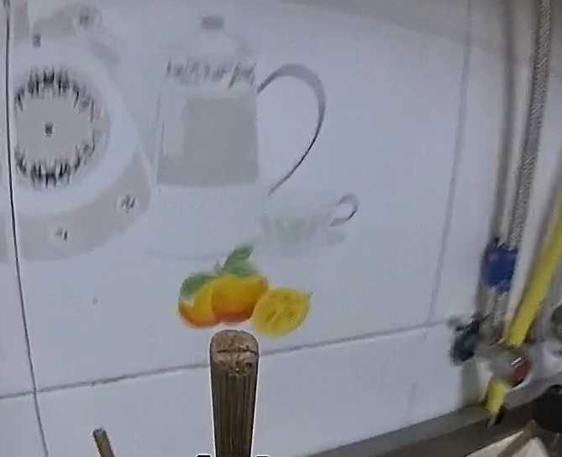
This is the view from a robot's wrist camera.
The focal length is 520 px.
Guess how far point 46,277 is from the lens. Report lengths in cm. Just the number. 28.2
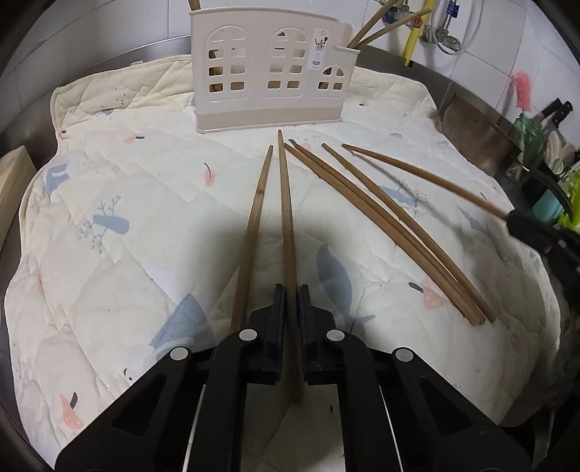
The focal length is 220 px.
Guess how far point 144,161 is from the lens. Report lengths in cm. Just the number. 18.2
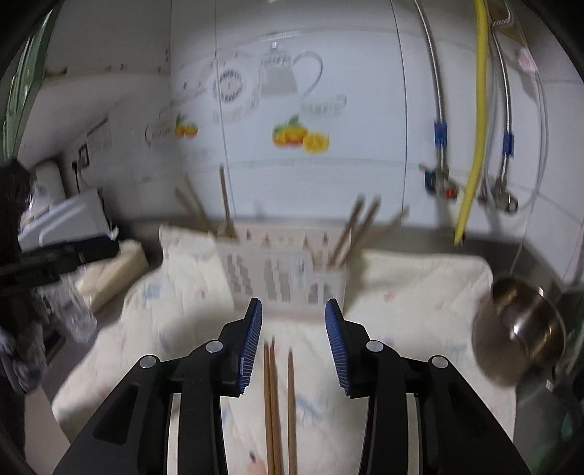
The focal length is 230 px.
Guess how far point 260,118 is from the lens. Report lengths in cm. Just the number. 35.1
